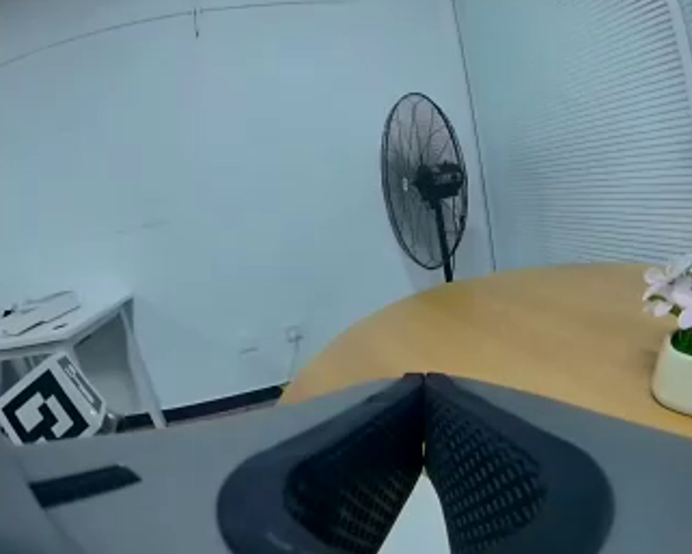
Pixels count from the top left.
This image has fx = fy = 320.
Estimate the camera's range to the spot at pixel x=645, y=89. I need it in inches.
22 inches from the camera.
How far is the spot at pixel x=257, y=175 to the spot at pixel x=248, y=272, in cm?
About 50 centimeters apart.
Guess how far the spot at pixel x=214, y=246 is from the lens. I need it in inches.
That's 67 inches.
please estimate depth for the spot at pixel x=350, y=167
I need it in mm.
Its depth is about 1663 millimeters.
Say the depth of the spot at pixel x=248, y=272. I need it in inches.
That's 69 inches.
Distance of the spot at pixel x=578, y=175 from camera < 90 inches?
yes
